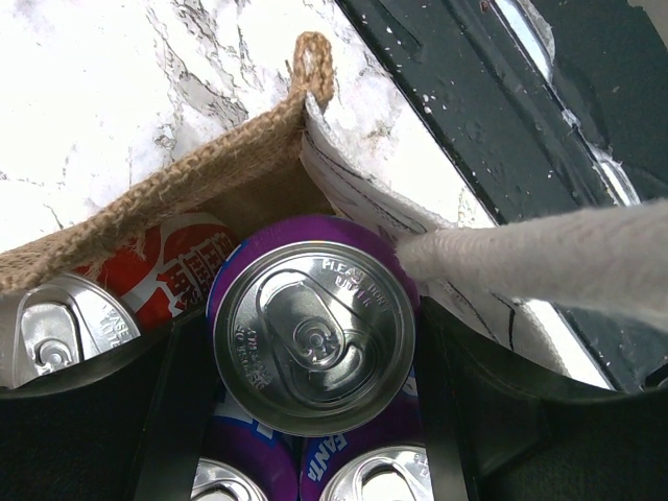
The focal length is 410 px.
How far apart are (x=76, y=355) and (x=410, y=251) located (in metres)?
0.096

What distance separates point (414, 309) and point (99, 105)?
7.86 inches

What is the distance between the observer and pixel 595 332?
24.9cm

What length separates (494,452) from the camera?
0.058m

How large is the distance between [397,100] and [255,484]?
190 millimetres

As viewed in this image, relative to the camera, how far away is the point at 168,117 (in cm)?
21.5

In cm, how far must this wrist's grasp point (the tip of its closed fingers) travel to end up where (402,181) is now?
10.7

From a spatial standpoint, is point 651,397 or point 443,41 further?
point 443,41

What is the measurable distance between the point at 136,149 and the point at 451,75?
17.4 centimetres

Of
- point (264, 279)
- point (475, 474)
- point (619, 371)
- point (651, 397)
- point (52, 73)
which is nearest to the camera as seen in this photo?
point (651, 397)

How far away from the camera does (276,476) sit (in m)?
0.130

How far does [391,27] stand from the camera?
0.214m

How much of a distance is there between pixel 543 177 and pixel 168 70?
212 millimetres

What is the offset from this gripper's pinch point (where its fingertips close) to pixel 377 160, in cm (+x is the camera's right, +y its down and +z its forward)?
(2.9, -7.1, 7.5)

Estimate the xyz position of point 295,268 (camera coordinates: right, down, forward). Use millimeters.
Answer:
(-11, 3, 107)

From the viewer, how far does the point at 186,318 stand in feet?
0.366

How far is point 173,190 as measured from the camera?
77 mm

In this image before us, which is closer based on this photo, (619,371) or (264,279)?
(264,279)

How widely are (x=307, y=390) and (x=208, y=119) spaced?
6.42 inches

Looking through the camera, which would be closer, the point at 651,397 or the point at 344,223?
the point at 651,397

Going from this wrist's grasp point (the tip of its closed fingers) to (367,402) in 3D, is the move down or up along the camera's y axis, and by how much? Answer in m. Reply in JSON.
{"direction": "down", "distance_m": 0.022}

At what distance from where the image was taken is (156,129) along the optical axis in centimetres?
21.5

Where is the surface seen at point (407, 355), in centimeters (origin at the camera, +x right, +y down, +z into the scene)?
(1.7, 2.4, 9.9)

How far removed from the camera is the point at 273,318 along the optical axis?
0.357 feet

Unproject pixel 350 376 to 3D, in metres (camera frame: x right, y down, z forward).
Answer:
(0.003, 0.032, 0.111)

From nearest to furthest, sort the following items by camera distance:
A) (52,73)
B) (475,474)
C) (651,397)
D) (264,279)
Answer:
(651,397) → (475,474) → (264,279) → (52,73)

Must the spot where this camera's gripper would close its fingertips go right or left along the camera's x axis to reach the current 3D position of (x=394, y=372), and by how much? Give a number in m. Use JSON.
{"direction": "right", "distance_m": 0.023}
